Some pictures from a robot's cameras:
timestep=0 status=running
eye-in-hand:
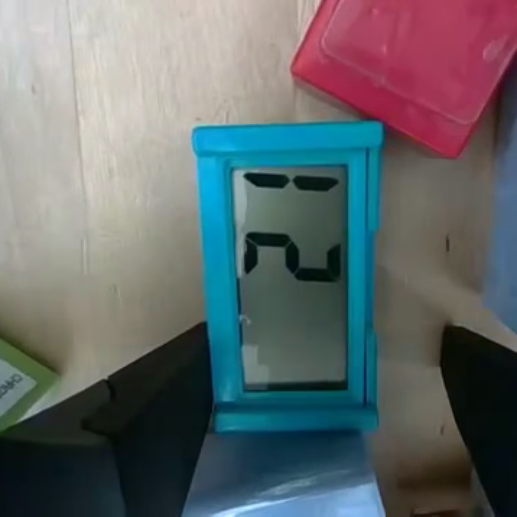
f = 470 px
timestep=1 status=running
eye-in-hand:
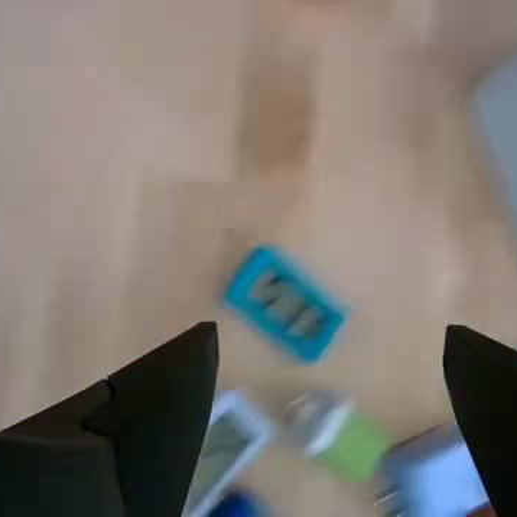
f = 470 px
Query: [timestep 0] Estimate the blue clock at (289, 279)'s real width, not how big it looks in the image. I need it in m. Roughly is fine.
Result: I'd estimate 0.03 m.
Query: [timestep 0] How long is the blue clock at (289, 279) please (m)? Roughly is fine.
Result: That's around 0.06 m.
